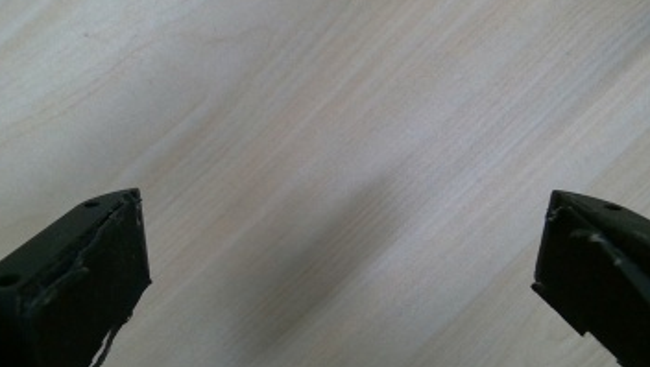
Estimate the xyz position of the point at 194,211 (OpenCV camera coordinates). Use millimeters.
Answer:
(-47, 10, 143)

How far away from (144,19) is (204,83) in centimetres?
3.0

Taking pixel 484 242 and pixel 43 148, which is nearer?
pixel 43 148

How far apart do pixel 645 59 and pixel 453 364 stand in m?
0.14

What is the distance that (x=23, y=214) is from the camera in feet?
0.44

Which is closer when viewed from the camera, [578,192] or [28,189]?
[28,189]

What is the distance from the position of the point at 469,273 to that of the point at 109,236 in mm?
130

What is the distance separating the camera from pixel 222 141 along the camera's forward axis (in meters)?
0.14

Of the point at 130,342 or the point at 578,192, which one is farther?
the point at 578,192

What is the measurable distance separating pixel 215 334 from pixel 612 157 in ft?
0.55

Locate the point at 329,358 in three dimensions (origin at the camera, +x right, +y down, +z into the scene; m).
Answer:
(0.002, 0.066, 0.152)

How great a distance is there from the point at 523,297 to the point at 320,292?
0.08m

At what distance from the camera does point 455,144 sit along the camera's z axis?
0.508ft

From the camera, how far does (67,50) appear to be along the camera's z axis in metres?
0.14

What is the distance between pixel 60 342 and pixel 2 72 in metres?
0.12

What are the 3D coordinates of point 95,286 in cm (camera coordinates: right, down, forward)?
(-4.1, 1.9, 6.9)

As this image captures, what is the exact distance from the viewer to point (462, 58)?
0.15 metres

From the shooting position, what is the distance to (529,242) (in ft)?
0.53

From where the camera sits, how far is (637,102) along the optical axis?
164 millimetres

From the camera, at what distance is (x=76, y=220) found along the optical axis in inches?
2.87

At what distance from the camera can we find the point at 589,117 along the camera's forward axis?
162mm
